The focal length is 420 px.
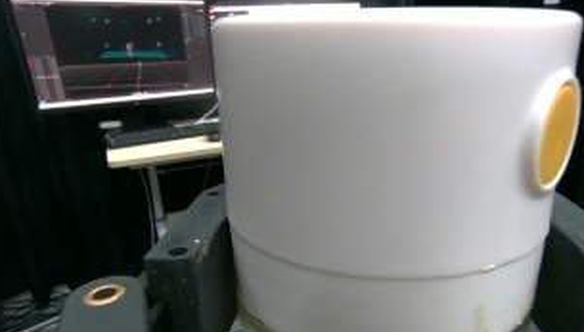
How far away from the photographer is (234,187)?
0.239ft

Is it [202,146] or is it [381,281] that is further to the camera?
[202,146]

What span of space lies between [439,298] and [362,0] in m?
2.611

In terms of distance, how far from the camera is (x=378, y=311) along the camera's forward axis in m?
0.061

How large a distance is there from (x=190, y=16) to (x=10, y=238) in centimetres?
134.1

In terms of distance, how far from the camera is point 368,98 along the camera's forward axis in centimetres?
5.4

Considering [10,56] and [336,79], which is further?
[10,56]

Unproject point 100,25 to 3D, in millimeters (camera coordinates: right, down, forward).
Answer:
(-786, -576, 1832)

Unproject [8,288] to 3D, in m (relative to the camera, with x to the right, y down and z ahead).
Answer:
(-1.359, 0.595, 2.108)

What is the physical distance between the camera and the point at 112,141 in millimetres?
1674

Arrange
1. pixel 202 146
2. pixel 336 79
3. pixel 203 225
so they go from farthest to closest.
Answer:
pixel 202 146 → pixel 203 225 → pixel 336 79

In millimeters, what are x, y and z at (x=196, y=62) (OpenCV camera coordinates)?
(-445, -485, 2042)

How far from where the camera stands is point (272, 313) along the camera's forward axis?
71 millimetres

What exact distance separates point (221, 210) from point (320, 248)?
34mm

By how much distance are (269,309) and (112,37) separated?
6.631 feet

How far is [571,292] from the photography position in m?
0.070

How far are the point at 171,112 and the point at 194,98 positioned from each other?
5.43 inches

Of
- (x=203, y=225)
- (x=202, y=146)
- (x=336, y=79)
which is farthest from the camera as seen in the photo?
(x=202, y=146)

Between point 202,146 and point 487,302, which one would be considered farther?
point 202,146

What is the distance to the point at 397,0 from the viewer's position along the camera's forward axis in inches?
97.95

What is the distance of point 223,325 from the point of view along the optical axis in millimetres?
84

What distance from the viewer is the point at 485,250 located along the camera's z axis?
0.195ft

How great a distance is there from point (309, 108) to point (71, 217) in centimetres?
236.6
